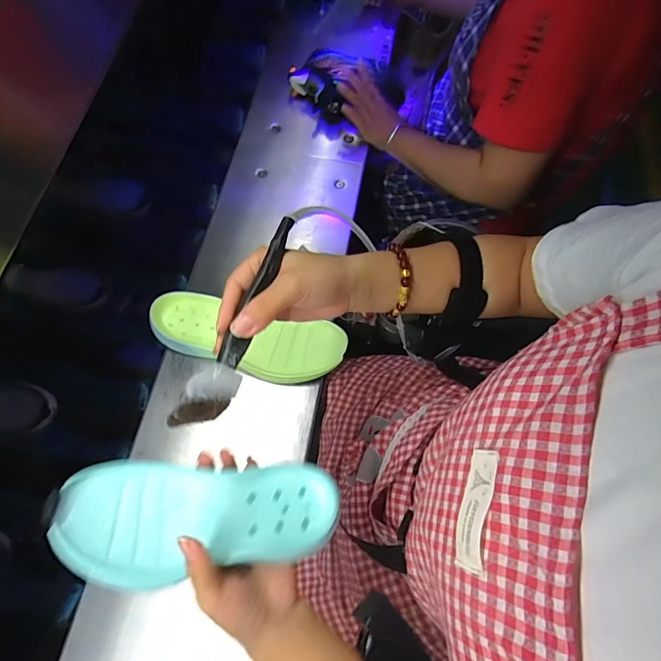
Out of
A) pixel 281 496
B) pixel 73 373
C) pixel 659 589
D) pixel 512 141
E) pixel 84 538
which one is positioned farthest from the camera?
pixel 73 373

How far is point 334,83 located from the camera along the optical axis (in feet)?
2.49

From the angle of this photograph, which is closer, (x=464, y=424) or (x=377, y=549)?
(x=464, y=424)

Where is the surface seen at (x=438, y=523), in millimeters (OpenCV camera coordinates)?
(72, 129, 279)

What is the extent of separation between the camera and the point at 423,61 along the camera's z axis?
113.5 cm

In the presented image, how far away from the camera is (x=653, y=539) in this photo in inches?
6.57

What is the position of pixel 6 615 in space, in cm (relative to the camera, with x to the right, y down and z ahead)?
(-42.7, 37.6, 55.3)

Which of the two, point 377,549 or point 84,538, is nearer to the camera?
point 84,538

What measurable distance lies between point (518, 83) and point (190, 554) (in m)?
0.60

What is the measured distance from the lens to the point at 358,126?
2.498 ft

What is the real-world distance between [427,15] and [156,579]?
44.58 inches

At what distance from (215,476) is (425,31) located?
1108 mm

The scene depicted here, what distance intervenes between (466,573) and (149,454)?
48.7 centimetres

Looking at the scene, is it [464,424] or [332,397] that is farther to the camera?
[332,397]

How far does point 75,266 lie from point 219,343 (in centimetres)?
52.3

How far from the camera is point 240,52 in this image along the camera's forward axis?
0.87 meters

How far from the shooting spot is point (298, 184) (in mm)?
749

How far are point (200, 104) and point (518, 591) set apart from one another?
946 millimetres

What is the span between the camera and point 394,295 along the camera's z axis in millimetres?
357

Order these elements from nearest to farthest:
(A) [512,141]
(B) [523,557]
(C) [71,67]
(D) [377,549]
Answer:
(B) [523,557] → (D) [377,549] → (A) [512,141] → (C) [71,67]

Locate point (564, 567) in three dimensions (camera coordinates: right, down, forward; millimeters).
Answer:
(105, 107, 189)

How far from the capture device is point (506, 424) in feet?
0.82

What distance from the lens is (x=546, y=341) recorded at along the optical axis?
0.27m
